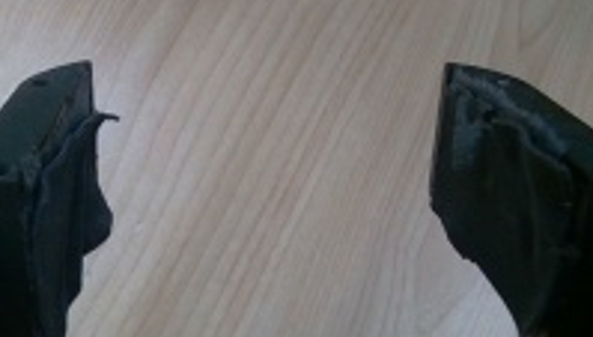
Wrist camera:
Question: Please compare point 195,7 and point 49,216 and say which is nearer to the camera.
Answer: Point 49,216

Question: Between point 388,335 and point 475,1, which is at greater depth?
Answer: Point 475,1

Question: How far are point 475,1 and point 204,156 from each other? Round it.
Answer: 14 centimeters

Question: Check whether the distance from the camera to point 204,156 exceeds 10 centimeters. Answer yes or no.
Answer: Yes

